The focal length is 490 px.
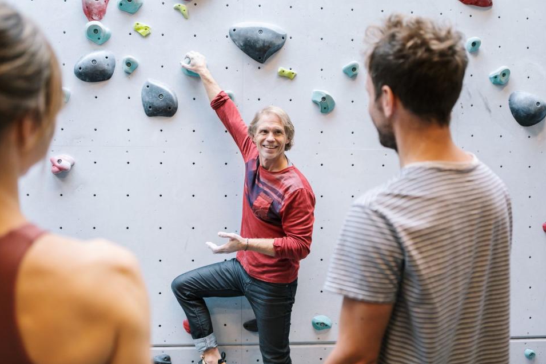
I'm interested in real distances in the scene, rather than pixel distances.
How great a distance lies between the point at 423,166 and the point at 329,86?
1.57m

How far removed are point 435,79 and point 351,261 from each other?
0.35 meters

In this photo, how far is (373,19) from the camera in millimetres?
2391

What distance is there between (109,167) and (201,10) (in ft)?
2.80

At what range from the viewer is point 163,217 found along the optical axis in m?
2.34

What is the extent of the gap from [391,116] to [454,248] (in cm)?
26

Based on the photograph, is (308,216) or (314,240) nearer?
(308,216)

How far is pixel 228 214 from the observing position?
92.7 inches

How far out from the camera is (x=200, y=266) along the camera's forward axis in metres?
2.36

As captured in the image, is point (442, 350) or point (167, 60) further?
point (167, 60)

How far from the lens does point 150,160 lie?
91.3 inches

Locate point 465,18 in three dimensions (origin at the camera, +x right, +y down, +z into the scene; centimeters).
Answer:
(96, -81, 244)

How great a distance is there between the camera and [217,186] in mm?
2347

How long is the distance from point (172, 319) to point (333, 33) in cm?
159

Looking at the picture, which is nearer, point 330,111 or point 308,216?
point 308,216

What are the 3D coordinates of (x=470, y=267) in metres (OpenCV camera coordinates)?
(0.36, 0.15, 0.89)

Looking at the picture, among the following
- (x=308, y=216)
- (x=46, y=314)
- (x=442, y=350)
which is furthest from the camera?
(x=308, y=216)

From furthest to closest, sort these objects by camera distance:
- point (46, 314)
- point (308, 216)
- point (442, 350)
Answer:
point (308, 216)
point (442, 350)
point (46, 314)

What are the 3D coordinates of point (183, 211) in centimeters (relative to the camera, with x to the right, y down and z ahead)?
(-43, 14, 234)

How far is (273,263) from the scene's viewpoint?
204 cm

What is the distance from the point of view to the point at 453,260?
0.86 meters

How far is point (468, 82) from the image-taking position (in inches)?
96.6

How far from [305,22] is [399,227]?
1741mm
